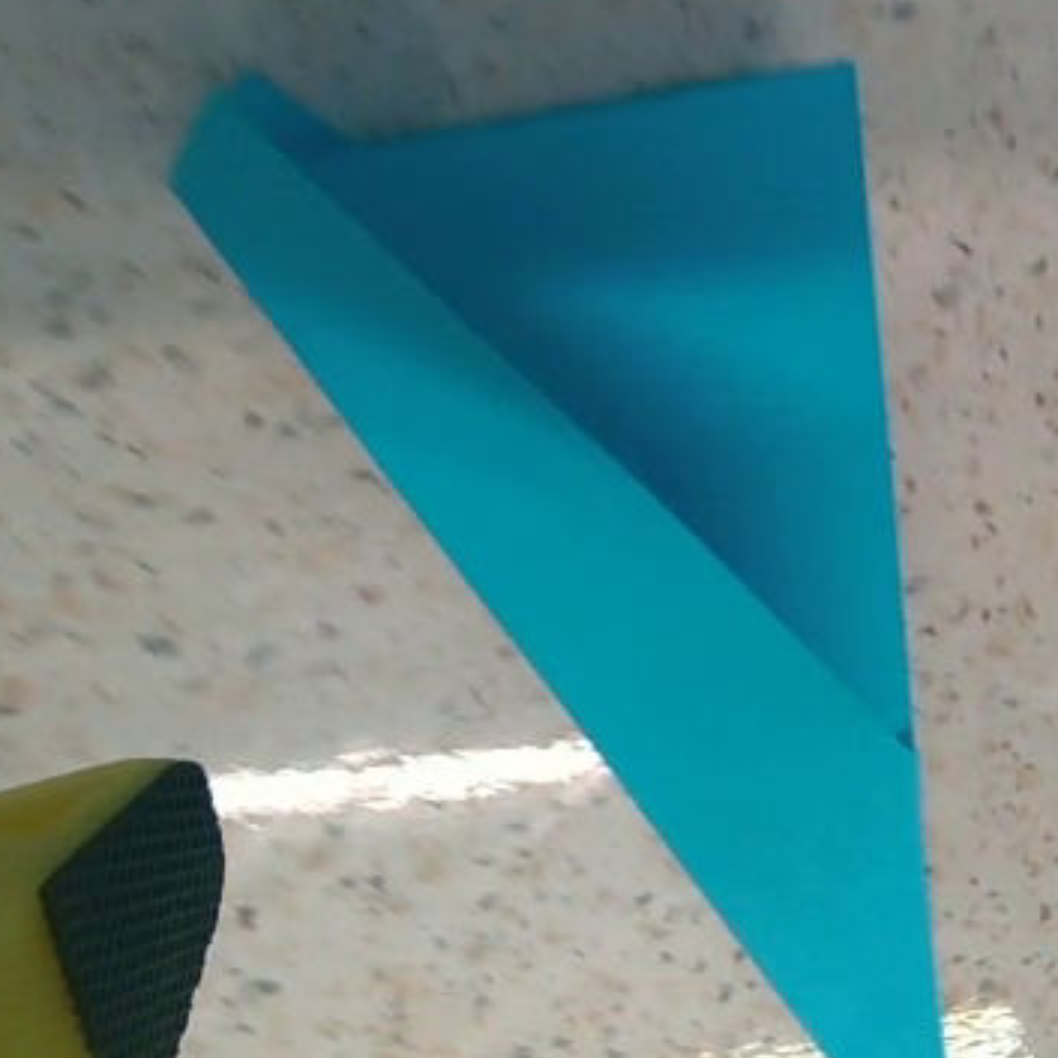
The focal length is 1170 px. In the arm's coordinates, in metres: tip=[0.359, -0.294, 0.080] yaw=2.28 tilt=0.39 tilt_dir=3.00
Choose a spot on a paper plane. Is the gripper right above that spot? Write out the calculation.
Paper plane: at (663, 454)
Going straight down, the gripper lands at: (509, 554)
Gap right in the picture: about 0.021 m
Gap up in the picture: about 0.011 m
Picture right, in the arm's axes = (cos(yaw), sin(yaw)) = (cos(2.28), sin(2.28)) = (-0.651, 0.759)
Picture up, in the arm's axes = (-sin(yaw), cos(yaw)) = (-0.759, -0.651)
Move = gap right * picture right + gap up * picture up = 0.021 * (-0.651, 0.759) + 0.011 * (-0.759, -0.651) = (-0.022, 0.009) m
New position = tip + move = (0.359, -0.294) + (-0.022, 0.009) = (0.337, -0.285) m
Length of the move = sqrt((-0.022)^2 + 0.009^2) = 0.024 m
Lined up (within 0.02 m)? 0.024 >= 0.02, so no
